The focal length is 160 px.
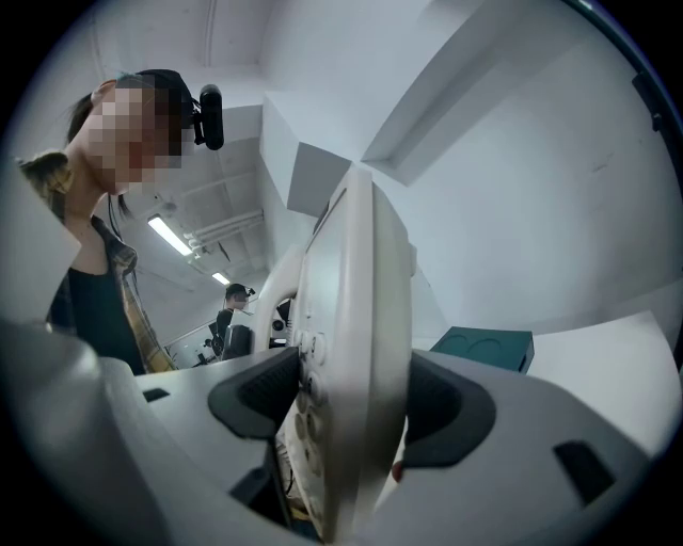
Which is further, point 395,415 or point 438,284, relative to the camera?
point 438,284

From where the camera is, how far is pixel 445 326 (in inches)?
18.96

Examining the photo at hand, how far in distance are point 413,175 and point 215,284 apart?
17.201 ft

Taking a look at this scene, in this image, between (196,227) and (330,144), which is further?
(196,227)

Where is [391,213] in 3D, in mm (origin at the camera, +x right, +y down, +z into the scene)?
(28, -33, 89)

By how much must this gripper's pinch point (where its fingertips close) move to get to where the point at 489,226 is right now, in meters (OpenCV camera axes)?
(0.468, -0.189, 0.291)

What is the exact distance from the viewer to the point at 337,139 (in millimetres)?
526

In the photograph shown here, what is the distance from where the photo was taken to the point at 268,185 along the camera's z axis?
1.654m

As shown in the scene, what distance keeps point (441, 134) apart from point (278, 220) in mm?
1822

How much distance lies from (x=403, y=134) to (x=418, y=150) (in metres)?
0.080

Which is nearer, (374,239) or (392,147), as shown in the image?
(374,239)

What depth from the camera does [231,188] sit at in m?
1.891

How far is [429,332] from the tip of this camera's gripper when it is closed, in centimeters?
58.0

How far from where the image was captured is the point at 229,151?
141.0 centimetres

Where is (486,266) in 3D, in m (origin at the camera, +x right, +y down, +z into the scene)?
(0.493, -0.012, 0.450)

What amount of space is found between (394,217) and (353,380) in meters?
0.086

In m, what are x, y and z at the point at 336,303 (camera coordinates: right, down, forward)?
(-0.003, 0.015, 0.069)

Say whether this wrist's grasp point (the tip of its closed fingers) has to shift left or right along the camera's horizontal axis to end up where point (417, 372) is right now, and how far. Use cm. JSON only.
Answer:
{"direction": "right", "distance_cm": 4.3}

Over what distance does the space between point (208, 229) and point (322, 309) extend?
9.814 feet

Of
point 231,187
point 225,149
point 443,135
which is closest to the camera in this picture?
point 443,135

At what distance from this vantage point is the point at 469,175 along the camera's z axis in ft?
1.258

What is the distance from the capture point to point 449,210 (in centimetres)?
48.8

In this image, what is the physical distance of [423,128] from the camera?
413mm

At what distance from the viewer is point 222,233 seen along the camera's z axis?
233.5cm

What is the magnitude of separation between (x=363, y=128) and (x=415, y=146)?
0.199 meters

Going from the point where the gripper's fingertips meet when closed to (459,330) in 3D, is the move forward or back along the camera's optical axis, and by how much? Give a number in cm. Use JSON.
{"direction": "forward", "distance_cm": 27.3}

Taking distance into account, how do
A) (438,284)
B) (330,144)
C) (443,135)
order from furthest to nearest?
(438,284) → (330,144) → (443,135)
